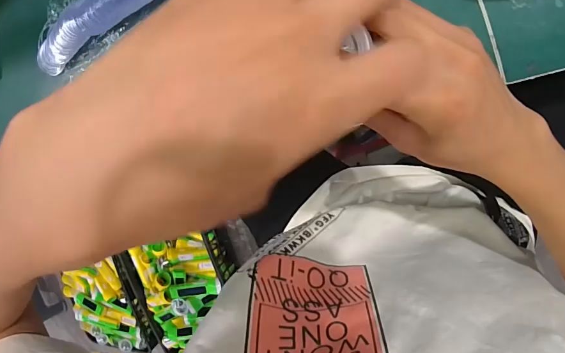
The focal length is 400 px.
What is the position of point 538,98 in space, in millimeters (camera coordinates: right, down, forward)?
(340, -105, 440)

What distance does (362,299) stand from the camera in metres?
0.30

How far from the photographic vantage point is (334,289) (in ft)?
1.07

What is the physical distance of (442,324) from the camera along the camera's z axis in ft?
0.77

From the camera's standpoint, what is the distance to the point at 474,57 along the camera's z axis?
6.55 inches

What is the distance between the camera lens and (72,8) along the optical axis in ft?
1.22

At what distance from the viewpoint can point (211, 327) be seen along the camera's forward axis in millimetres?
273

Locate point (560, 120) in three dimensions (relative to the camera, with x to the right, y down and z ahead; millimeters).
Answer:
(380, -76, 443)

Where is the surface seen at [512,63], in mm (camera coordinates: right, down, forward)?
(197, -98, 290)

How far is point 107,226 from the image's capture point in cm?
10.8

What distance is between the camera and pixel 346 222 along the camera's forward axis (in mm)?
384

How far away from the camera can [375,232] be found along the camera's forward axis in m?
0.38
